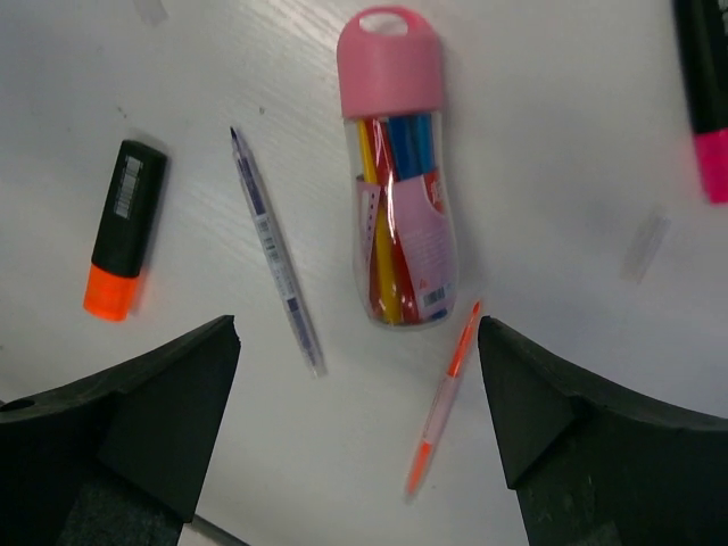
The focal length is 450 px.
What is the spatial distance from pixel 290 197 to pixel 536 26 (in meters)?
0.14

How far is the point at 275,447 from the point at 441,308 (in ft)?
0.54

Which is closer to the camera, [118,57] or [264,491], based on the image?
[118,57]

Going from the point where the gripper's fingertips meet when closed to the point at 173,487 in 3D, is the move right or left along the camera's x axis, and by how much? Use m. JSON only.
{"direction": "left", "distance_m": 0.040}

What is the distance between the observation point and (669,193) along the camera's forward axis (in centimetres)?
20.5

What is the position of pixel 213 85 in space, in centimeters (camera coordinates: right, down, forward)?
(-7.9, -9.0, 21.8)

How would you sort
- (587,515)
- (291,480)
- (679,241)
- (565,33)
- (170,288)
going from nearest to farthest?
1. (587,515)
2. (565,33)
3. (679,241)
4. (170,288)
5. (291,480)

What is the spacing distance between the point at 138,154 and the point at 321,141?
95 mm

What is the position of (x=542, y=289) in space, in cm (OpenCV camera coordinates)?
(8.6, 1.0, 22.9)

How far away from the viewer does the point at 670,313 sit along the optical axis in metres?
0.22

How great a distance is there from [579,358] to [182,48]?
0.843ft

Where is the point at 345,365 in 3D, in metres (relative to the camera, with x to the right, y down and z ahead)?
(-0.017, 0.056, 0.262)

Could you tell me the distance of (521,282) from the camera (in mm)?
229

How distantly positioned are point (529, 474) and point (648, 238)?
6.36 inches

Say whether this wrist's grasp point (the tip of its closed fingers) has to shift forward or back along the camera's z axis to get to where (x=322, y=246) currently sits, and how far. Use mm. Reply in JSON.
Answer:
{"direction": "forward", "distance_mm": 89}

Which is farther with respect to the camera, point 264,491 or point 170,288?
point 264,491

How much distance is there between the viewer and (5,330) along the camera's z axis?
29.2cm

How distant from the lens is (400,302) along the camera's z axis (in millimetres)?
194

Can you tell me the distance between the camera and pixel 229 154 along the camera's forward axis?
0.23 m

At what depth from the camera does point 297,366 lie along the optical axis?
10.51 inches

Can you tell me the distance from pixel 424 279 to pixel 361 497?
7.21 inches

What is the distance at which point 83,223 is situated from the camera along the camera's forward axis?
25.5 centimetres

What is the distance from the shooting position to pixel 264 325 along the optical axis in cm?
26.1

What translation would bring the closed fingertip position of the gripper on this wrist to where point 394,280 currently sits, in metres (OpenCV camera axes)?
(0.014, -0.015, 0.042)

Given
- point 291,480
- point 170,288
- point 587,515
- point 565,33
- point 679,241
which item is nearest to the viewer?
point 587,515

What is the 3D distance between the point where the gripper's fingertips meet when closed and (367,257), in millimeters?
52

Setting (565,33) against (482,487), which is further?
(482,487)
